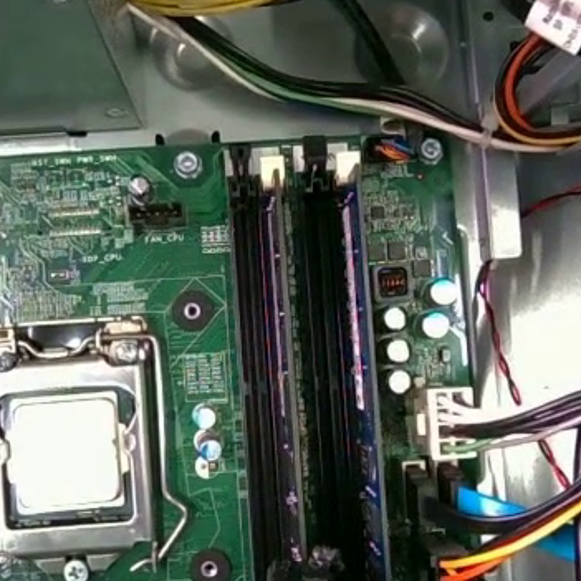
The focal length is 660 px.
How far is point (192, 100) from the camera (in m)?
0.206
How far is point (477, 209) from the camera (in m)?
0.205
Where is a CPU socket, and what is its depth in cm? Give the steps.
Location: (72, 389)
Opposite edges: (73, 322), (92, 566)
Span in the image = sqrt((92 - 73)^2 + (566 - 322)^2) = 245 px
True span ≈ 7.0 cm
Distance = focal length * true span / span in the image = 660 * 7.0 / 245 = 18.9 cm
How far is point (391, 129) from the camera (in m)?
0.196
